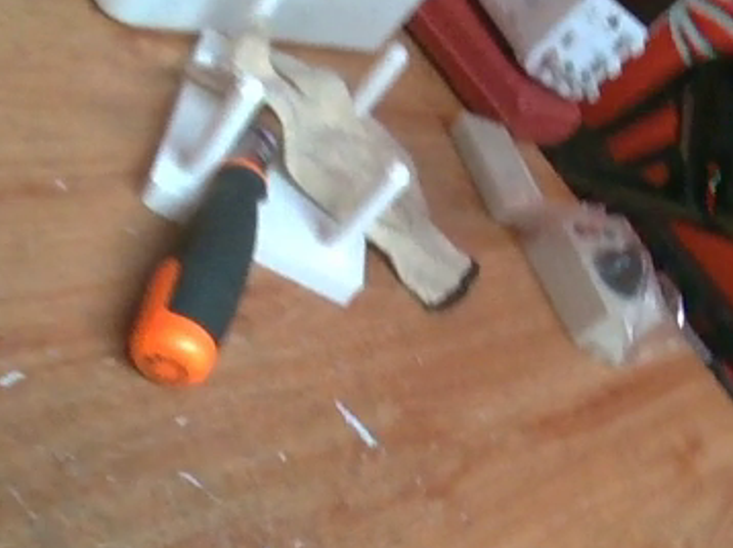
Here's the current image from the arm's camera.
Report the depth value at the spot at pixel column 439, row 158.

approx. 596 millimeters

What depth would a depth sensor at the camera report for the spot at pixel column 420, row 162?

approx. 574 millimeters

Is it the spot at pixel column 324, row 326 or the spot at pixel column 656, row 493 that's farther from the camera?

the spot at pixel column 656, row 493

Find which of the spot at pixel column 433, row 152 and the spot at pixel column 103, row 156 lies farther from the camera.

the spot at pixel column 433, row 152

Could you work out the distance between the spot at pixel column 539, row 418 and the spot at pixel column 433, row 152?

approx. 221 millimeters

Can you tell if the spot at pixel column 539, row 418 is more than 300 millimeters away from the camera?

yes

